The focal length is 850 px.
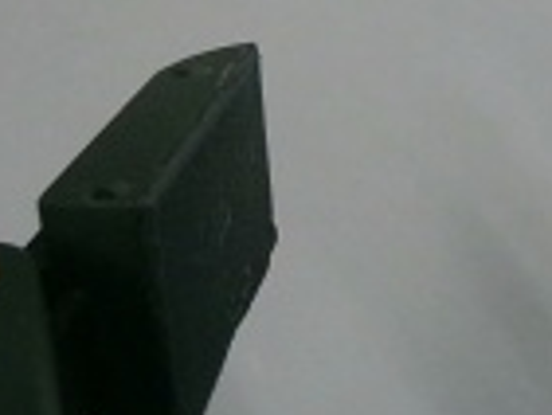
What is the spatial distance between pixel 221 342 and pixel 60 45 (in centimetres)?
13.3

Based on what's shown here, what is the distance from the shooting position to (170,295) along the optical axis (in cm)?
8.1

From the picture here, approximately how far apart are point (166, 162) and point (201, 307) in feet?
0.050

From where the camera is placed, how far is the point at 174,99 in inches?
3.75

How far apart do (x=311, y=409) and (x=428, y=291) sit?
0.096 feet

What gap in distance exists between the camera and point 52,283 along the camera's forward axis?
0.268ft

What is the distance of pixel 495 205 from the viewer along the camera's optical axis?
16.4 centimetres

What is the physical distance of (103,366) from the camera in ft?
0.271

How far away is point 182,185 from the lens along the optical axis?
0.082m

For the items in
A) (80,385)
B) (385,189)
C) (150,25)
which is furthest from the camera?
(150,25)

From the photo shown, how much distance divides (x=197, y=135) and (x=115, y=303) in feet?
0.059

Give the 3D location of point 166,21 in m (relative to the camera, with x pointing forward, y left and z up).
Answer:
(0.205, 0.025, 0.044)

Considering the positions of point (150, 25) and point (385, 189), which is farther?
point (150, 25)

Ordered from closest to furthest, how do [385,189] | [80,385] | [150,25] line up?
1. [80,385]
2. [385,189]
3. [150,25]

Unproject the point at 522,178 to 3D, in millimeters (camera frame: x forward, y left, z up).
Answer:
(165, -49, 6)

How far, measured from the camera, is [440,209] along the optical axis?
16.6 cm

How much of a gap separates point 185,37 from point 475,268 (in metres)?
0.088

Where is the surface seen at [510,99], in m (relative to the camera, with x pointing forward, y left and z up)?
(0.175, -0.050, 0.023)

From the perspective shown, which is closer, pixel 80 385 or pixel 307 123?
pixel 80 385

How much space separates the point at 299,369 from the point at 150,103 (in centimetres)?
7.6

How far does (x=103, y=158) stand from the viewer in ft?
0.279

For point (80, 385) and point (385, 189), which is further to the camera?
point (385, 189)

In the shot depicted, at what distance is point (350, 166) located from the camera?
175mm
